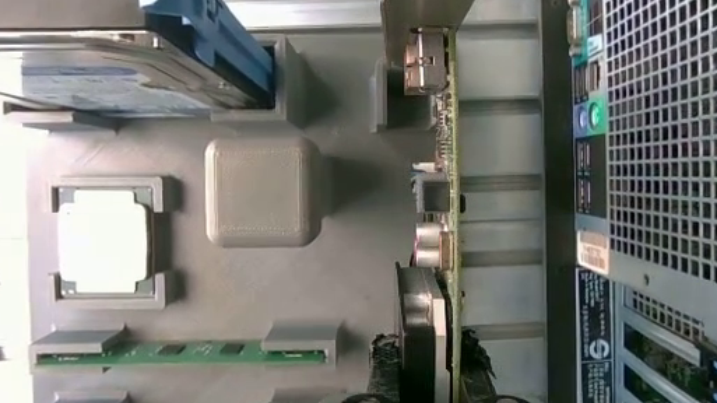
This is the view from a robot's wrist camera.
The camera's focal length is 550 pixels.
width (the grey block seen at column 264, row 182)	3.2cm.
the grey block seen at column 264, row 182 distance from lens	14.3cm.
